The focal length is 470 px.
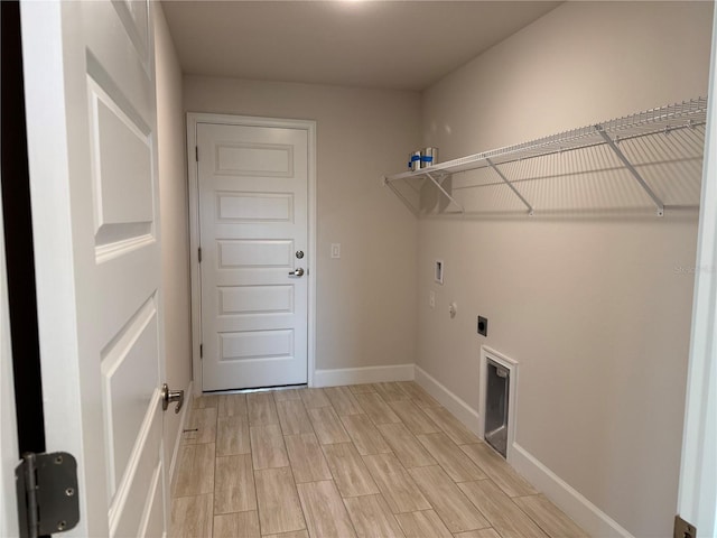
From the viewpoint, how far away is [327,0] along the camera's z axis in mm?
2275

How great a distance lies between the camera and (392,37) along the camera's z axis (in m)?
2.74

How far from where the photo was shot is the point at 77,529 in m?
0.52

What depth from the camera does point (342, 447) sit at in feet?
9.58

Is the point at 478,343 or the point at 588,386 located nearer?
the point at 588,386

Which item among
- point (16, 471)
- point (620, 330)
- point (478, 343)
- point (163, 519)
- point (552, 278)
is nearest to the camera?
point (16, 471)

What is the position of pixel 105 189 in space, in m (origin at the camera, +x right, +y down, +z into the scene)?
(-0.34, -0.11, 0.65)

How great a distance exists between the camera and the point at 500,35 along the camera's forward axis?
2662 mm

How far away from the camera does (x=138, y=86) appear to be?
0.92 m

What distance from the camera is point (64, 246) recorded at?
1.57ft

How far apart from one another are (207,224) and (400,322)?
5.85 feet

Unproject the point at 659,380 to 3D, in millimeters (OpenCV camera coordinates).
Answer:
(1138, 422, 1790)

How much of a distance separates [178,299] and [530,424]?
2.19m

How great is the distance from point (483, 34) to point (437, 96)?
96 cm

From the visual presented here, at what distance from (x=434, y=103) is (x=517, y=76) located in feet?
3.69

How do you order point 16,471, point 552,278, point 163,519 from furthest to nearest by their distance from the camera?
point 552,278 > point 163,519 > point 16,471

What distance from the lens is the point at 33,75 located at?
1.47ft

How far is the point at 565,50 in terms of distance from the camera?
7.39ft

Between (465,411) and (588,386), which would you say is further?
(465,411)

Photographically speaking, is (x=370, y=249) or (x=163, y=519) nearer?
(x=163, y=519)

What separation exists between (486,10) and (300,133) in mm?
1787

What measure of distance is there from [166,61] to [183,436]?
2.21m

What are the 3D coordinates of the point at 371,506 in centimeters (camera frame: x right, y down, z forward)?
(6, 117, 233)
